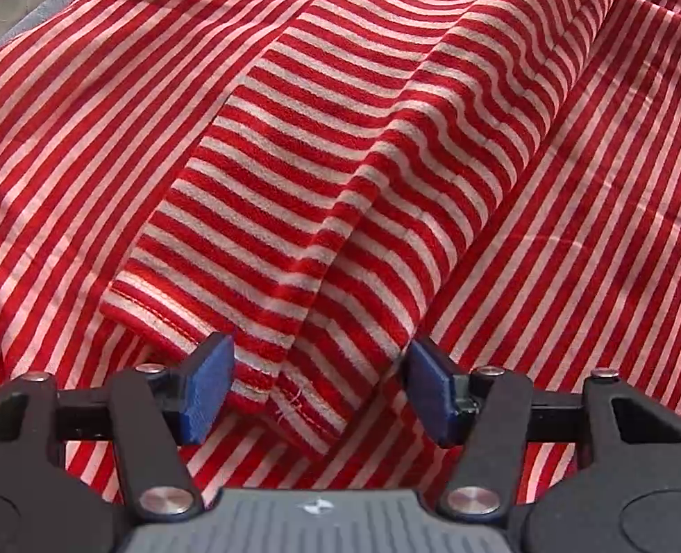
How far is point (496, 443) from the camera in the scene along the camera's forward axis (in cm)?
7.8

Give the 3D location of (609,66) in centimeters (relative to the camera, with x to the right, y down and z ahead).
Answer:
(13.3, -9.9, 21.4)

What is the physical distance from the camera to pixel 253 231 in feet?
0.560

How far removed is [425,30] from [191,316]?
0.145 metres

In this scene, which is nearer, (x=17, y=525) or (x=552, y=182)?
(x=17, y=525)

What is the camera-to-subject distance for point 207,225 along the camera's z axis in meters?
0.171

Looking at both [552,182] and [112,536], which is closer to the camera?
[112,536]

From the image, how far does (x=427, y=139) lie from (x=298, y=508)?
14.1 cm

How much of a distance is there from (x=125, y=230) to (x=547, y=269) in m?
0.157

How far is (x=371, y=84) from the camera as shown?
0.189m

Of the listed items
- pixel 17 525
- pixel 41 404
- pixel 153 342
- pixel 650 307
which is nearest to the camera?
pixel 17 525

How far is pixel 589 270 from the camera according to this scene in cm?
18.4

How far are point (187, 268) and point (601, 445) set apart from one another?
135 mm

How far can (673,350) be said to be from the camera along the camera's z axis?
17.6 cm

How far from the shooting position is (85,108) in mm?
187

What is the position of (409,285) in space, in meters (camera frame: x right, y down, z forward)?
(0.022, 0.003, 0.164)

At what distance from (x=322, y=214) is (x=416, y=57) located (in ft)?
0.255

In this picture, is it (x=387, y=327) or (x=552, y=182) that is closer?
(x=387, y=327)

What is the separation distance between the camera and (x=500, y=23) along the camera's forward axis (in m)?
0.180

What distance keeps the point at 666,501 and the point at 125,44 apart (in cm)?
23.4

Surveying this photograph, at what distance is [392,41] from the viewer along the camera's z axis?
0.195m

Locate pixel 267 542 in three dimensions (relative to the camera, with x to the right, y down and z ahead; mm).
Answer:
(-8, 31, 54)

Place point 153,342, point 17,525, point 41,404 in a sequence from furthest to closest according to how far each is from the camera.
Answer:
point 153,342 > point 41,404 > point 17,525
